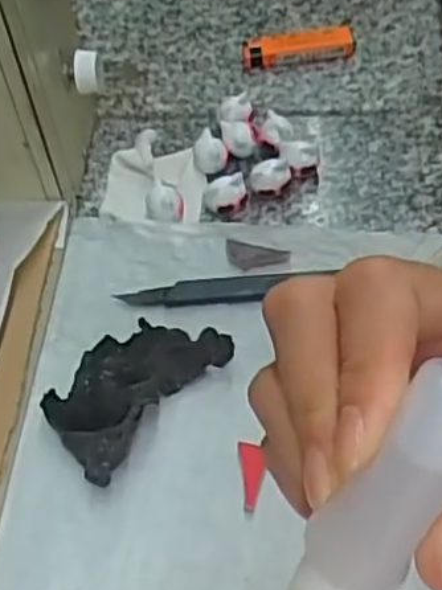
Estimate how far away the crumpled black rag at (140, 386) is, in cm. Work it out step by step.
Edges: (229, 335), (87, 480)
True span ≈ 10.6 cm
Apparent span = √((229 − 87)² + (480 − 335)²) = 203 px
Focal length ≈ 830 px
Distance = focal length × true span / apparent span = 830 × 10.6 / 203 = 43.3 cm
